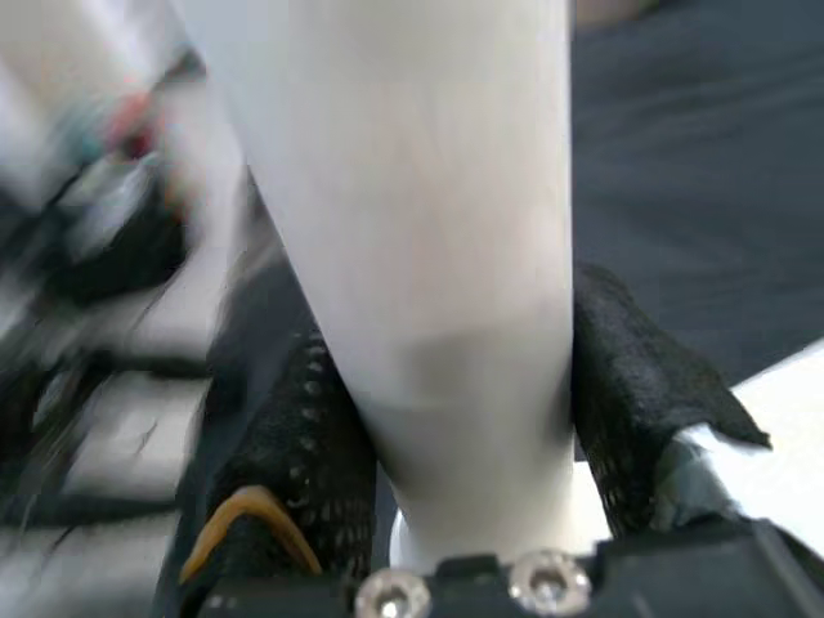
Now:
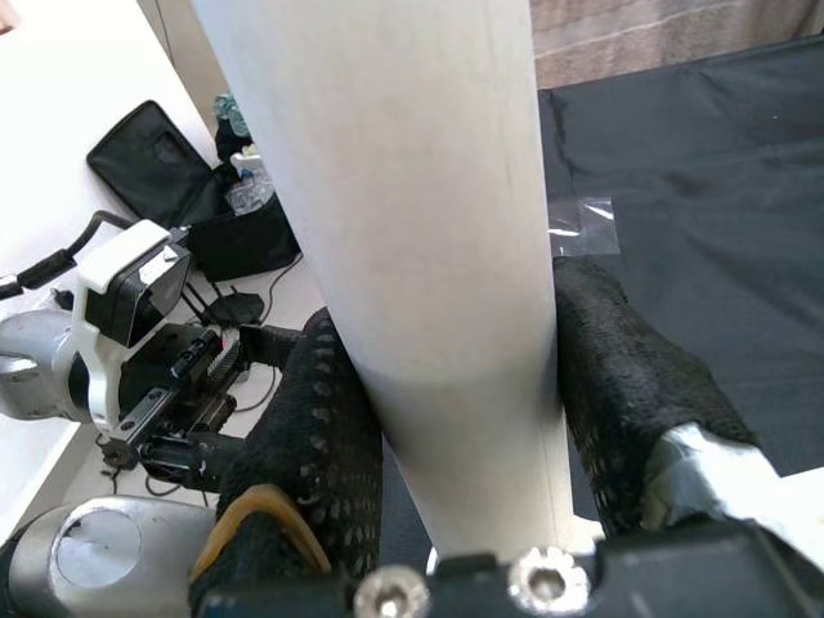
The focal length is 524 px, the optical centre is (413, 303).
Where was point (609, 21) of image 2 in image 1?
out of view
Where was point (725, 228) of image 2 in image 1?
[638, 152]
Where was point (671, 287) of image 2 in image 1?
[591, 213]
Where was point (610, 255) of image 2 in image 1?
hidden
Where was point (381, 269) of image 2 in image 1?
moved
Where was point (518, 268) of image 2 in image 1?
moved
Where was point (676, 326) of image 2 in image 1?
[601, 251]
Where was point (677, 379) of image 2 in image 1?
on the gripper
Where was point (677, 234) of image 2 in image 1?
[592, 161]
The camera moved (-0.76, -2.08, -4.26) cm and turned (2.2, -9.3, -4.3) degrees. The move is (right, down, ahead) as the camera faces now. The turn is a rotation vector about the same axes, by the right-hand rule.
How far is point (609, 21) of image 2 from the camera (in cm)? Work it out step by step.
Same point in image 1: out of view, so can't triangulate
Depth by eye ≈ 78.8 cm
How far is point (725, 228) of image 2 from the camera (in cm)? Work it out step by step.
Same point in image 1: (638, 152)
Lens distortion: small
With the camera's turn undone = (638, 152) rotated by (-2.2, 9.3, 4.3) degrees = (756, 183)
Shift in y = 183 − 228 = -45 px
Pixels from centre = 183 − 303 = -120 px
Depth = (focal length × move down − pixels from centre × move ahead) ÷ shift = (524 × (-2.08) − (-120) × (-4.26)) ÷ (-45) = (-1089.92 − 511.2) ÷ (-45) = -1601.12 ÷ (-45) = 35.6 cm
